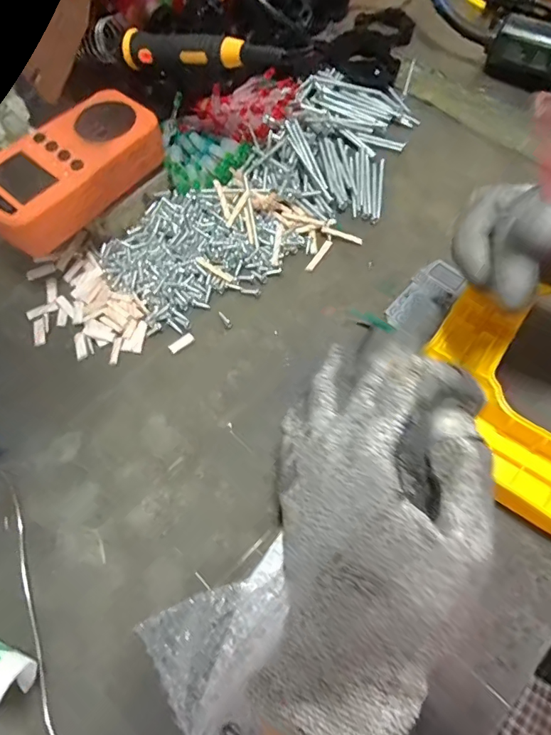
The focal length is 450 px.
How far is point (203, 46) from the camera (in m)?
0.305
